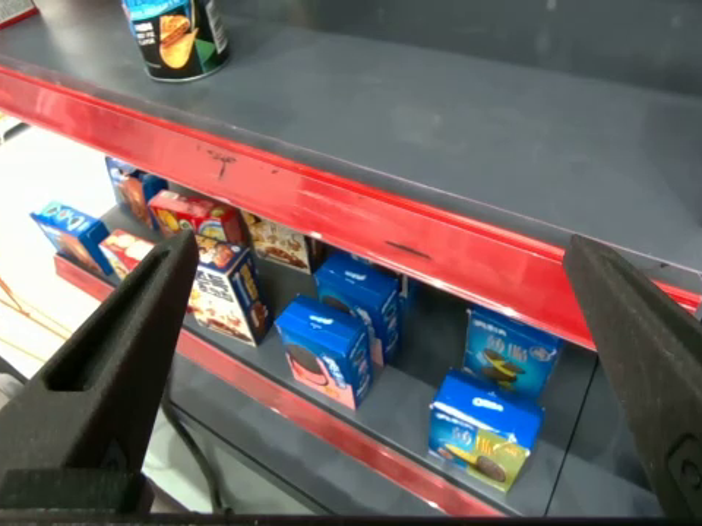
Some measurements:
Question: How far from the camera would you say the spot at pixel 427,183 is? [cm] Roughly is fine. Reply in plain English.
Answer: The depth of the spot at pixel 427,183 is 25 cm.

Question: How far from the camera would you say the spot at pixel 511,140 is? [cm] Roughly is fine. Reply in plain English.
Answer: By my estimate, the spot at pixel 511,140 is 27 cm from the camera.

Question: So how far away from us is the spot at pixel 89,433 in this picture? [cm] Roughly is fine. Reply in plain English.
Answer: The distance from the camera to the spot at pixel 89,433 is 7 cm.

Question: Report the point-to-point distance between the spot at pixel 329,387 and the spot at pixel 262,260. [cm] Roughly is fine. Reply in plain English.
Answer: Measured in 3D, the distance from the spot at pixel 329,387 to the spot at pixel 262,260 is 27 cm.

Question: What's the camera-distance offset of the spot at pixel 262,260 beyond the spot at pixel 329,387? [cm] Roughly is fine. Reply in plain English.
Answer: How much farther the spot at pixel 262,260 is than the spot at pixel 329,387 from the camera: 19 cm.

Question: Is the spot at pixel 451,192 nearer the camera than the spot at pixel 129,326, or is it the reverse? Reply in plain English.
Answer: In the comparison between the spot at pixel 451,192 and the spot at pixel 129,326, the closer to the camera is the spot at pixel 129,326.

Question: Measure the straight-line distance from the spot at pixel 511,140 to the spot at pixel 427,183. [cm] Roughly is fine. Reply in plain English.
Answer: Straight-line distance, the spot at pixel 511,140 to the spot at pixel 427,183: 6 cm.

